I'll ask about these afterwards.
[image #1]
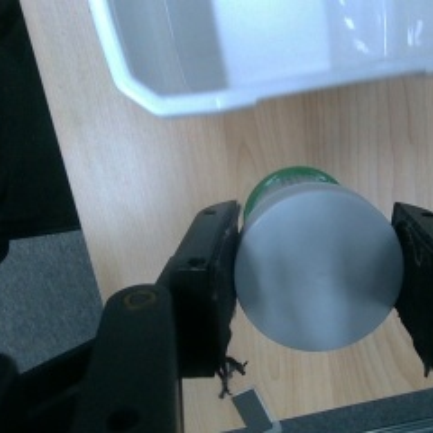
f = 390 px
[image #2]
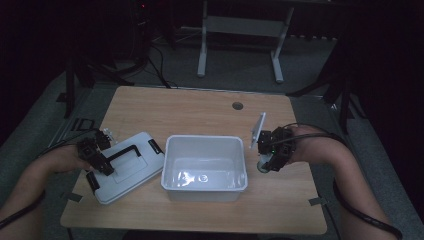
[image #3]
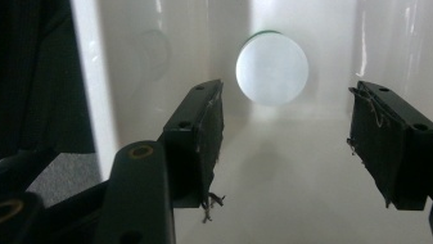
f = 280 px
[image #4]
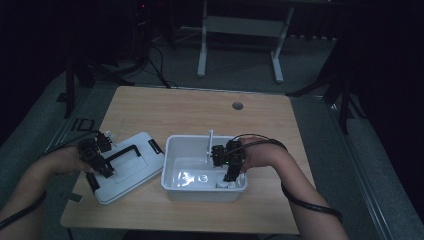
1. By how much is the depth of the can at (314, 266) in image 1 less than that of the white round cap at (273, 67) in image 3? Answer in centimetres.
6.2 centimetres
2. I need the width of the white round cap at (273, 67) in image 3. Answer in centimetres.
Roughly 3.9 centimetres
